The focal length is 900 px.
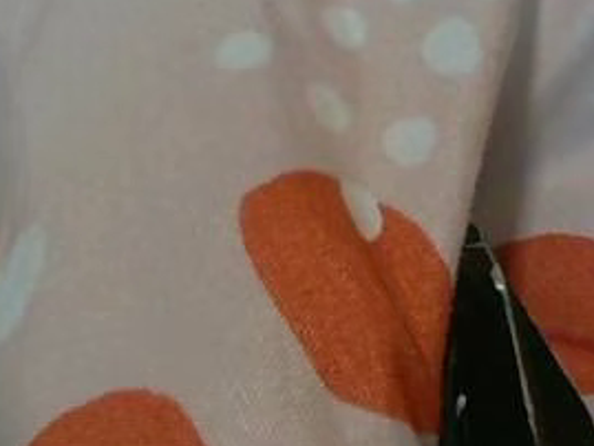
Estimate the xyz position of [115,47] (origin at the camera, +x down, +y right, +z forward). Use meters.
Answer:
(-0.021, -0.022, 0.108)

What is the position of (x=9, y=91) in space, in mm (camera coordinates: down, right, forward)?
(-17, -37, 116)

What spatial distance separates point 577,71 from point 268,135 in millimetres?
43

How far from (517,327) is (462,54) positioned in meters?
0.037

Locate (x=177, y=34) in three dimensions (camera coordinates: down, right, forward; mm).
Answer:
(-22, -14, 106)

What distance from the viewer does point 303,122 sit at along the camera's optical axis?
9.5cm

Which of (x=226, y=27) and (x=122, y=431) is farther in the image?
(x=226, y=27)

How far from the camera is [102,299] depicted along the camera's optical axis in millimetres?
84

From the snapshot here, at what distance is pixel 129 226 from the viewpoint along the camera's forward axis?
0.088 m

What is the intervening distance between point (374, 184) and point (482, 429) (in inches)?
1.17

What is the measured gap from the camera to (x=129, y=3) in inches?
4.44

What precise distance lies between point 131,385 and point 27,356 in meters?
0.012

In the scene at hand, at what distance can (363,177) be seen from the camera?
94 mm

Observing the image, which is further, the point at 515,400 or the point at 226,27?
the point at 226,27

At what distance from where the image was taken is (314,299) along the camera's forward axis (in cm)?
7.8

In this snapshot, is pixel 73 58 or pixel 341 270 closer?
pixel 341 270

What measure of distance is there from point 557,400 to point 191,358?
0.031 m

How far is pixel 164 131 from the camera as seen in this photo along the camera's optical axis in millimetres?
95

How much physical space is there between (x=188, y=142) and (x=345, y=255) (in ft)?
0.073

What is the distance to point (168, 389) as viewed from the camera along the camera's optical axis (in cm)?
7.6

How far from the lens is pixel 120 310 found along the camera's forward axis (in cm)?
8.2
